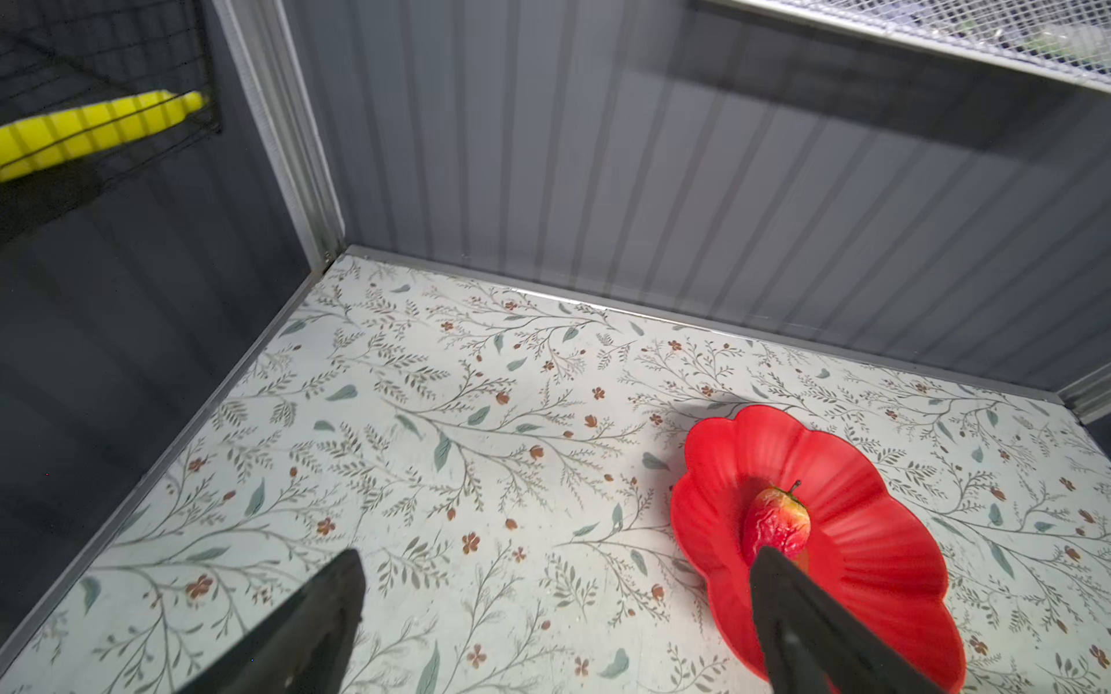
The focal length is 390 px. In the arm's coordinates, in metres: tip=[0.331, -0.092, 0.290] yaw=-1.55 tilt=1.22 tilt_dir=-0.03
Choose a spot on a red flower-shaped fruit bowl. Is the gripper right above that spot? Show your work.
Red flower-shaped fruit bowl: pixel (874, 560)
Spot straight below the gripper: (499, 685)
Gap right in the image ~ 0.353 m
Gap up in the image ~ 0.087 m
Image right, in the arm's axes = (cos(yaw), sin(yaw)) = (cos(-1.55), sin(-1.55)) = (0.021, -1.000)
Image up, in the arm's axes = (-sin(yaw), cos(yaw)) = (1.000, 0.021)
Move = gap right * image right + gap up * image up = 0.353 * (0.021, -1.000) + 0.087 * (1.000, 0.021) = (0.094, -0.351) m
Goal = tip + move = (0.331, -0.092) + (0.094, -0.351) = (0.425, -0.443) m
Distance to move = sqrt(0.094**2 + (-0.351)**2) = 0.363 m
Lined up (within 0.02 m)? 0.363 >= 0.02, so no
